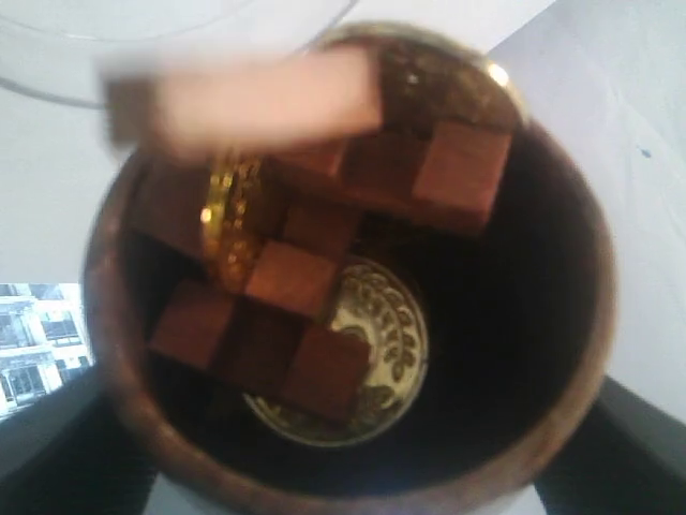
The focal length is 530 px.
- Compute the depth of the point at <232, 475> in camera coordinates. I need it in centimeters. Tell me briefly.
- The estimated depth of the point at <232, 475> from the camera is 6.1 centimeters.
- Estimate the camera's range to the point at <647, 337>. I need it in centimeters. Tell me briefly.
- The estimated depth of the point at <647, 337> from the camera is 48.4 centimeters.
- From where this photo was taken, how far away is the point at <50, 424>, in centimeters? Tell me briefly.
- The point at <50, 424> sits 6.7 centimeters from the camera.
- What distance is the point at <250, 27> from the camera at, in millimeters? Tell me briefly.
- In camera coordinates, the point at <250, 27> has a depth of 333 millimeters.
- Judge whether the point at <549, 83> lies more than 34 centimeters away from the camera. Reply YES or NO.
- YES.
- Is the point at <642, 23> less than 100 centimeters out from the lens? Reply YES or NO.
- YES.
